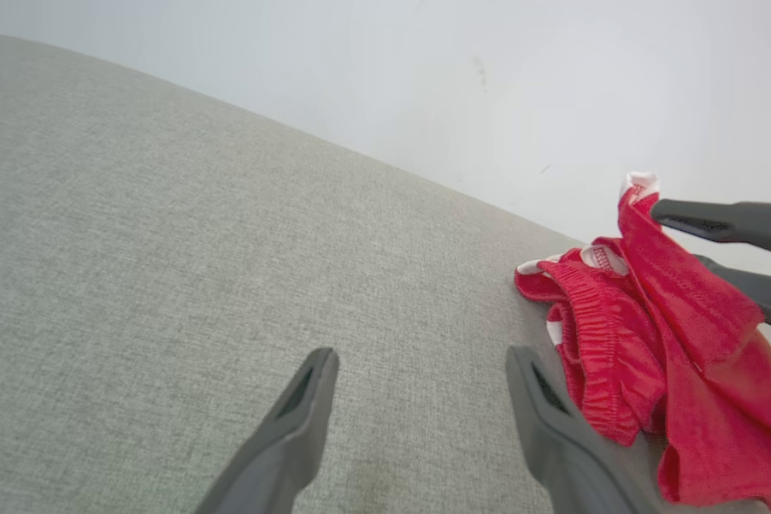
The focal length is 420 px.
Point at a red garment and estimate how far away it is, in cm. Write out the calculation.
Position in the image: (672, 369)
Endpoints: (620, 442), (757, 331)
Size in pixels = sqrt((757 - 620)^2 + (442 - 331)^2) = 176 px
Physical size ≈ 7.6 cm
Depth = focal length * physical size / size in pixels = 420 * 7.6 / 176 = 18.1 cm
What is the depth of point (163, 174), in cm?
22.8
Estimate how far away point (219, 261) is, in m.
0.192
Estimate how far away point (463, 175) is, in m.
0.650
